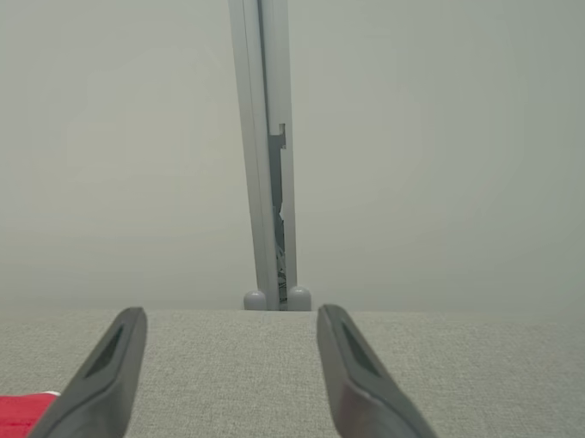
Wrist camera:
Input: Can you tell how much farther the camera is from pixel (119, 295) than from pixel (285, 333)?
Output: 35.8 cm
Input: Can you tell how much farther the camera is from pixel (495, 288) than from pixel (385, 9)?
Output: 11.1 cm
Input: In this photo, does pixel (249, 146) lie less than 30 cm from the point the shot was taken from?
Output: No
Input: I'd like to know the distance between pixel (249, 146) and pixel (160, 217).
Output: 18.6 cm
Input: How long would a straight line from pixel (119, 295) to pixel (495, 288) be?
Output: 62.4 cm
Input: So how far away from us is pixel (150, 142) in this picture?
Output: 64.3 cm
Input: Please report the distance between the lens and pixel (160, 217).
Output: 68.1 cm
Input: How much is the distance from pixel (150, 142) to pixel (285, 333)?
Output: 40.9 cm
